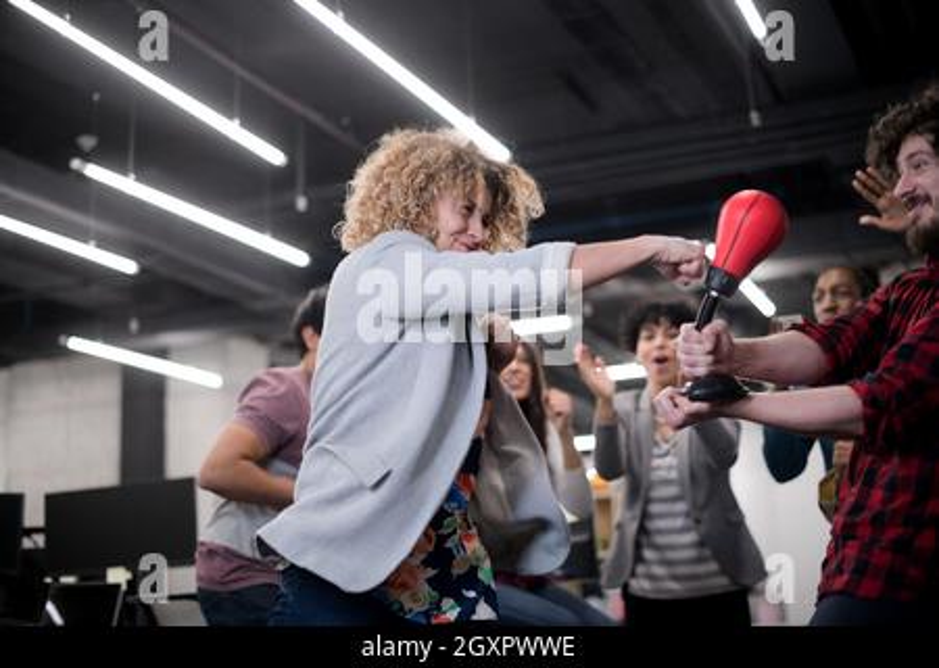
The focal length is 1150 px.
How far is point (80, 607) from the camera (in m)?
4.211
